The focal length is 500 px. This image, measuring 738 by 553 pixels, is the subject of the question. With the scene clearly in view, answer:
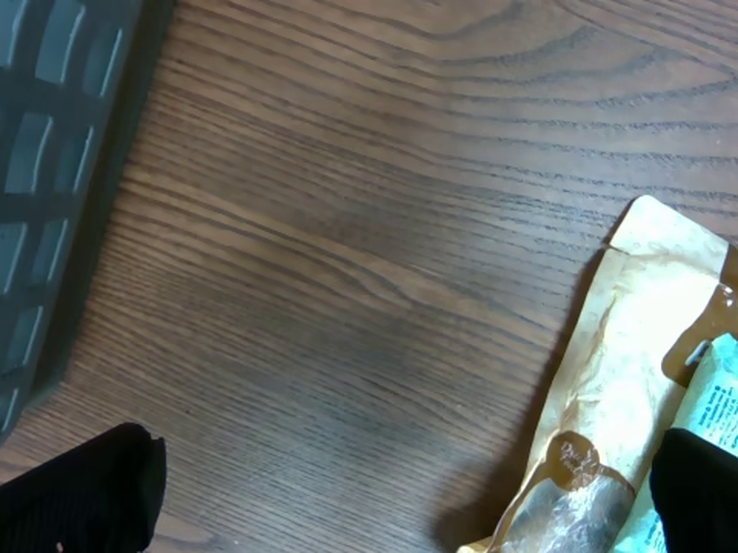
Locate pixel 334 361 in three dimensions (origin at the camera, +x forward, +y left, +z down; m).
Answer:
(0.234, 0.016, 0.040)

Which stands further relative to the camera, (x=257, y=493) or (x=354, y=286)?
(x=257, y=493)

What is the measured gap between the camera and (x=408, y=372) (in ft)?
0.753

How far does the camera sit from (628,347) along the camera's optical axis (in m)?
0.193

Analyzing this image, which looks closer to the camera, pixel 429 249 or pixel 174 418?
pixel 429 249

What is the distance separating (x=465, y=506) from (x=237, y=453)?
0.370 feet

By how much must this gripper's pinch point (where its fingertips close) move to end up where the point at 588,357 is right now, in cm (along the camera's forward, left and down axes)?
(10.1, -8.4, -0.2)

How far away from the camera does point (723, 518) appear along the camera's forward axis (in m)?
0.071

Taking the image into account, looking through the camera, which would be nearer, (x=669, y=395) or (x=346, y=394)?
(x=669, y=395)

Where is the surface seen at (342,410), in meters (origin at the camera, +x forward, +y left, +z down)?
(0.237, 0.013, 0.064)

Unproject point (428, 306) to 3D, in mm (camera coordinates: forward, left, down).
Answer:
(224, -27, 14)

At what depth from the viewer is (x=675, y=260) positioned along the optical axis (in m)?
0.197

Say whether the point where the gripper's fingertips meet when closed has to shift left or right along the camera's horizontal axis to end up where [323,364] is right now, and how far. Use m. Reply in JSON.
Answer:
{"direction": "left", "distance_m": 0.025}

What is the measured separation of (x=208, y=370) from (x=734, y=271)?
237 mm

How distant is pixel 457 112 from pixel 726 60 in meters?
0.111

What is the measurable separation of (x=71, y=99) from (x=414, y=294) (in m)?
0.147

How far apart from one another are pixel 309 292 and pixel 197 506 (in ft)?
0.413

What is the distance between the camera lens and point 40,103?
0.157 metres

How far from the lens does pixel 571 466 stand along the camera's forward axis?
7.65 inches

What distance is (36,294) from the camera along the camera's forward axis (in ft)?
0.628

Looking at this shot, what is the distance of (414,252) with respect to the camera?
0.222 meters

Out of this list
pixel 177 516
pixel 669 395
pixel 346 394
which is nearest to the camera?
pixel 669 395

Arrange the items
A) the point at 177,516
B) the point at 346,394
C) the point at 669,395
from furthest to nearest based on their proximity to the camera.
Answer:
the point at 177,516
the point at 346,394
the point at 669,395

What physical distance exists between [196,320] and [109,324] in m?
0.044

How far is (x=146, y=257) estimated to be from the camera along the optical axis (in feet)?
0.790

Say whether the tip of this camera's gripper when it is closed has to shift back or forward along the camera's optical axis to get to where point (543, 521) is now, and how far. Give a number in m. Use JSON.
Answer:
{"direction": "forward", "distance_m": 0.101}

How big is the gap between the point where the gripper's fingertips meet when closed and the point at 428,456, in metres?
0.149
